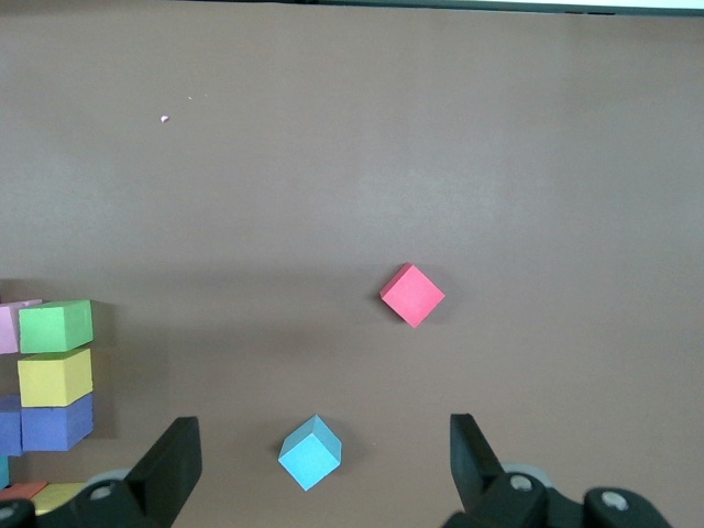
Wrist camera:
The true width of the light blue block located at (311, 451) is 7.8 cm.
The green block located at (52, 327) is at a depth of 54.2 cm.
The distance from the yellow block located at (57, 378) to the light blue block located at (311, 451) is 34.6 cm.
